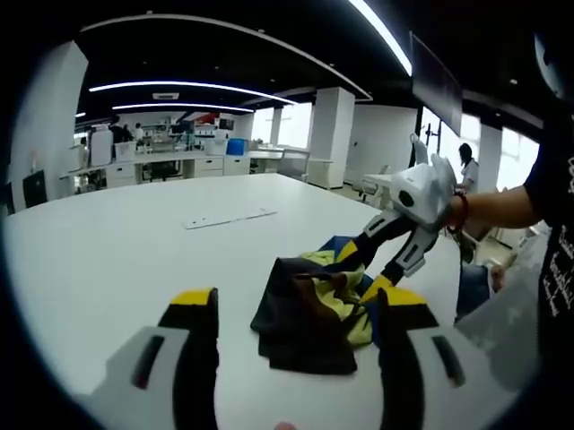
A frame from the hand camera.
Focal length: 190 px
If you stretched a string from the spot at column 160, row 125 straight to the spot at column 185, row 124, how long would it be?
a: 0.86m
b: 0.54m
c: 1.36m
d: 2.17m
a
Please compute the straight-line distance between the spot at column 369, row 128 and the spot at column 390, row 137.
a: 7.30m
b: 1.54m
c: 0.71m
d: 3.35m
c
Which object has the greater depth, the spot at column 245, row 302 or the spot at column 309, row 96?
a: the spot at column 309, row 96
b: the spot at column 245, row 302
a
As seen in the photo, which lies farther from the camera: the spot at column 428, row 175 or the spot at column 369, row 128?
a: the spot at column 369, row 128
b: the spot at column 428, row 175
a
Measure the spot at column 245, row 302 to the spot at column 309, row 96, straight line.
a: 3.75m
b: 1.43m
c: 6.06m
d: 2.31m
c
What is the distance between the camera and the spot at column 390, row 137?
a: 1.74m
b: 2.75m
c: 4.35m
c
